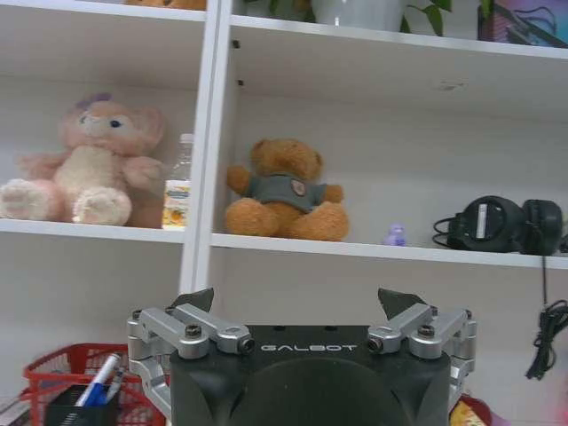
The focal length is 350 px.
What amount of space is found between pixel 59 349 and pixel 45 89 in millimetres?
550

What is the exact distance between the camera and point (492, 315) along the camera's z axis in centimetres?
75.3

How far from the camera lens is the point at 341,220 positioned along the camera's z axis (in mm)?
554

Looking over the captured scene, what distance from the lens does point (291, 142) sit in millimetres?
663

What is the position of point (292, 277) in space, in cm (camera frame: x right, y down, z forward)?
(2.7, 13.2, 74.3)

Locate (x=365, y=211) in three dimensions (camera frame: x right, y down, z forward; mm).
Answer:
(188, -8, 765)

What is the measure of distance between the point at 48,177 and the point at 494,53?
79.4cm

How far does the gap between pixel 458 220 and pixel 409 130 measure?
10.36 inches

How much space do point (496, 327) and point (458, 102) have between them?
49.7 cm

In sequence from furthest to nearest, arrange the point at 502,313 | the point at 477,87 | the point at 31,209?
1. the point at 502,313
2. the point at 477,87
3. the point at 31,209

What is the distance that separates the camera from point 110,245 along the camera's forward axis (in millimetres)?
726

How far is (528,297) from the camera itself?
76.0cm

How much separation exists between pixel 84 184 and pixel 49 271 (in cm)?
25.3

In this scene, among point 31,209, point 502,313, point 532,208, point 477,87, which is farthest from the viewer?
point 502,313

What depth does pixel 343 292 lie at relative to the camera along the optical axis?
744 mm

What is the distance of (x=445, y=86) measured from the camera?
677 millimetres

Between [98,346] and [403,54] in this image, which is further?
[98,346]

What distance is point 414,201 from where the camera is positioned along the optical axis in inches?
30.41

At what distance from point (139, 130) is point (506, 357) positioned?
2.952 feet

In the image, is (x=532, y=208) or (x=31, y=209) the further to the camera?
(x=532, y=208)

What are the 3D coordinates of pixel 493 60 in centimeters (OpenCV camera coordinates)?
(36.3, -26.3, 58.4)

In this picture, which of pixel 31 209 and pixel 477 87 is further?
pixel 477 87

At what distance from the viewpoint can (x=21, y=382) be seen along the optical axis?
690 millimetres
